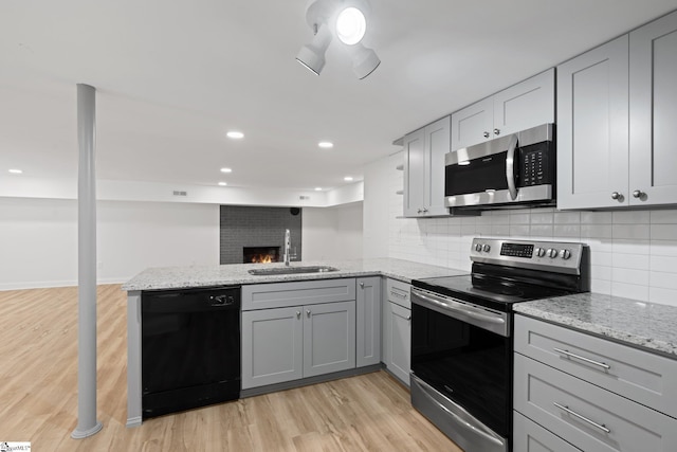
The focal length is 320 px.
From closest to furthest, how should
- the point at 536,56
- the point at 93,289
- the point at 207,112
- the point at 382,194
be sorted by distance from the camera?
the point at 536,56, the point at 93,289, the point at 207,112, the point at 382,194

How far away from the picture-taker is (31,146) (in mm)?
3789

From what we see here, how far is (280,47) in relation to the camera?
1.67m

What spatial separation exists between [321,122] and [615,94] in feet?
6.63

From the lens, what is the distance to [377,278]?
2.82 metres

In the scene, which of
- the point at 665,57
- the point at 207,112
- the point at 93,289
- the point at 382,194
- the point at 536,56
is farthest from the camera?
the point at 382,194

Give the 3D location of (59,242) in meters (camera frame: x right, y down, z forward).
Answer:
(-5.67, 0.34, 6.54)

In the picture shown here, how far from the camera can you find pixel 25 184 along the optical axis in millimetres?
6027

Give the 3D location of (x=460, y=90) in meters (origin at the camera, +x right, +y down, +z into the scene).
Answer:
(0.83, -0.92, 2.17)

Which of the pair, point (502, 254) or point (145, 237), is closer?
point (502, 254)

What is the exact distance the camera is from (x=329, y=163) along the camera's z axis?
4.79 m

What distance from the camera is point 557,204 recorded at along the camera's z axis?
1804 millimetres

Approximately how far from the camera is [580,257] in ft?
6.15

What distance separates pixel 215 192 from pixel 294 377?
5.65 meters

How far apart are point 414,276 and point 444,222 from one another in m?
0.89

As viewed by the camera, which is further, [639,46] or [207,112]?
[207,112]

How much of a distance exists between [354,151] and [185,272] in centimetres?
239

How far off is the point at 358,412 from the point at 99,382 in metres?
2.15

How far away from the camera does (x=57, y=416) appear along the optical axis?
7.18 ft

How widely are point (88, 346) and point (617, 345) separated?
9.28ft

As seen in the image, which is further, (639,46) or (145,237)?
(145,237)

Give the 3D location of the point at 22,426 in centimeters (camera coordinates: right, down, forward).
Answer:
(-204, 129, 208)

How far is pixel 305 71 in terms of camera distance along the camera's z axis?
1.94 m
